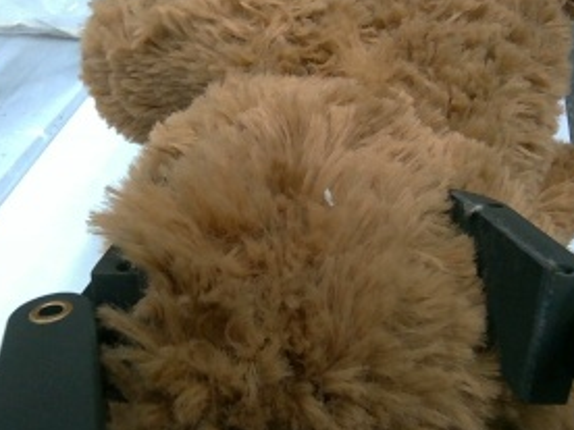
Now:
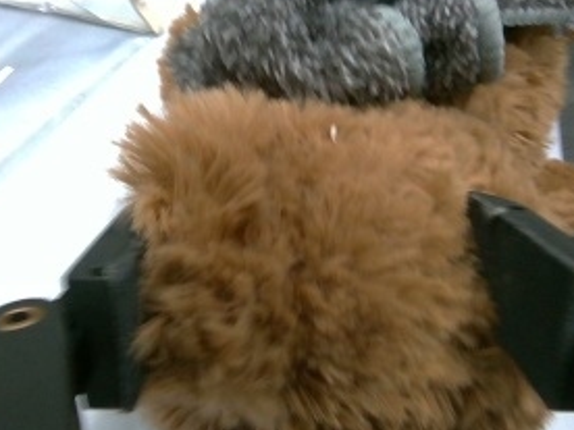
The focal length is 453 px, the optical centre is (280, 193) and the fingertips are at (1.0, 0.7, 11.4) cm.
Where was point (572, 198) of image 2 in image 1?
out of view
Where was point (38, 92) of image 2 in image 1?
[17, 121]
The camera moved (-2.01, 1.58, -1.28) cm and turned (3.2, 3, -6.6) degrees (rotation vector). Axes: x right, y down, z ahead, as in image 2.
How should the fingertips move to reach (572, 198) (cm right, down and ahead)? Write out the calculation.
Match in image 1: out of view, so can't triangulate
Depth ≈ 15.9 cm
Right of the camera ≈ 10.4 cm
Down from the camera ≈ 0.2 cm
Offset = (right, down, depth) − fingertips = (10.4, 0.2, 15.9) − (1.0, 0.7, 11.4) = (9.4, -0.5, 4.5) cm
Would the fingertips close on that exact spot? no
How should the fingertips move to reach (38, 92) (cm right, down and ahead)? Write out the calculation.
Match in image 1: (17, 121)
Lens distortion: small
Corrected for the turn = (17, 121) rotated by (-3.2, -3, 6.6) degrees = (-4, 113)
Disparity in x = -4 − 38 = -42 px
Pixels from centre = -4 − 280 = -284 px
Depth = (focal length × move right − pixels from centre × move ahead) / disparity = (453 × (-2.01) − (-284) × (-1.28)) / (-42) = (-910.53 − 363.52) / (-42) = -1274.05 / (-42) = 30.3 cm
Right of the camera ≈ -16.4 cm
Down from the camera ≈ -6.9 cm
Offset = (right, down, depth) − fingertips = (-16.4, -6.9, 30.3) − (1.0, 0.7, 11.4) = (-17.4, -7.6, 18.9) cm
Would the fingertips close on that exact spot? no
